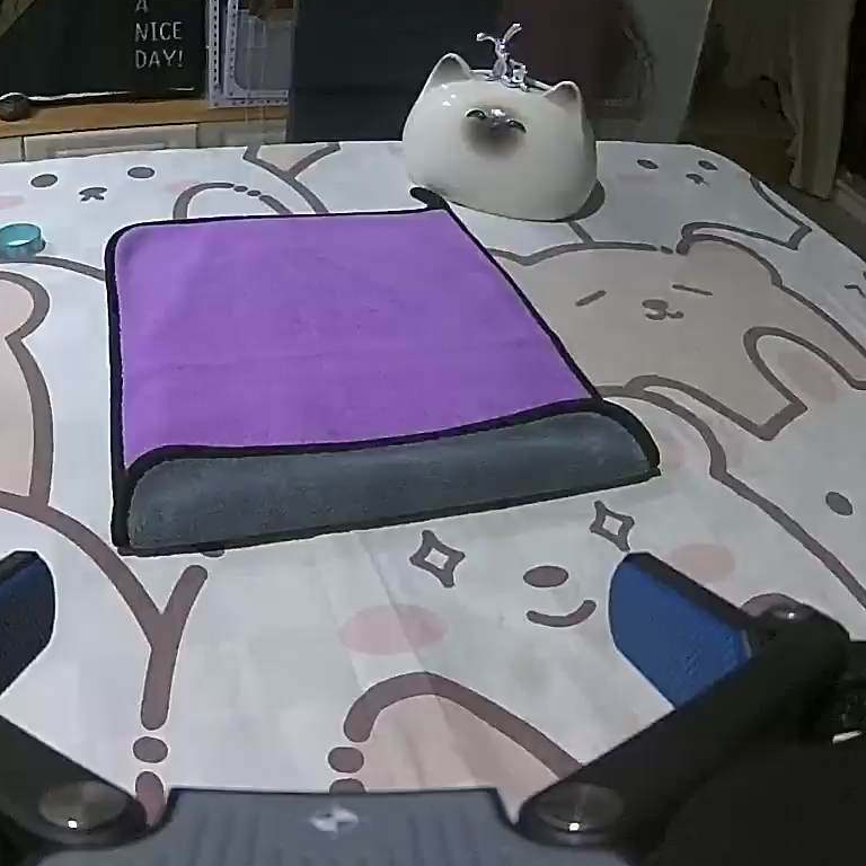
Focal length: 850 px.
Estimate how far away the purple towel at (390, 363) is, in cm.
55.1
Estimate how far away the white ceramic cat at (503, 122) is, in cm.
75.1
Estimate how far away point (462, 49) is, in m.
1.426
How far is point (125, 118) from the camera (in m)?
2.193
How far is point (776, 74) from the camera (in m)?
2.886
